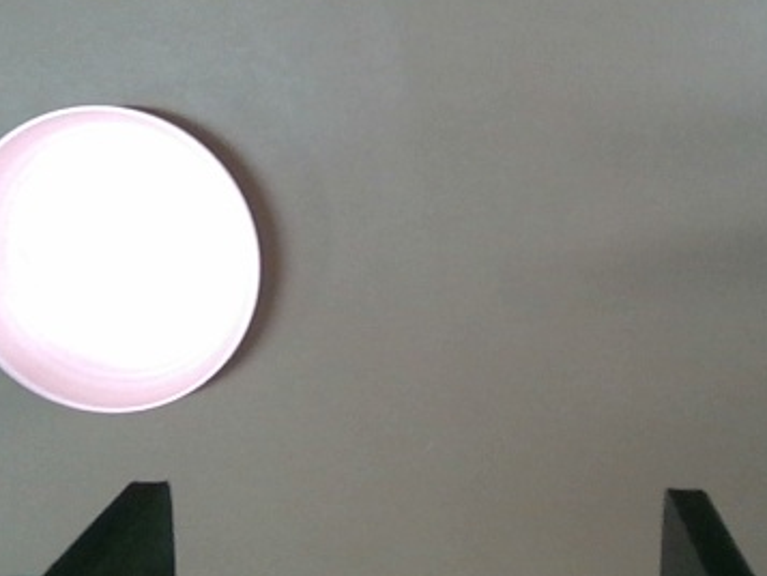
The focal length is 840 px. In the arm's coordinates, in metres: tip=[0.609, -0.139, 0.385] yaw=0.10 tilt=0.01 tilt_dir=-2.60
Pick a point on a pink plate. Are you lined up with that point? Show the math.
Pink plate: at (106, 258)
Spot straight below the gripper: (463, 261)
Gap right in the image ≈ -0.233 m
Gap up in the image ≈ 0.007 m
Image right, in the arm's axes = (cos(yaw), sin(yaw)) = (cos(0.10), sin(0.10)) = (0.995, 0.100)
Image up, in the arm's axes = (-sin(yaw), cos(yaw)) = (-0.100, 0.995)
Move = gap right · image right + gap up · image up = -0.233 · (0.995, 0.100) + 0.007 · (-0.100, 0.995) = (-0.233, -0.016) m
Goal = tip + move = (0.609, -0.139) + (-0.233, -0.016) = (0.376, -0.155) m
Length of the move = √((-0.233)² + (-0.016)²) = 0.234 m
Lined up (within 0.02 m)? 0.234 ≥ 0.02, so no
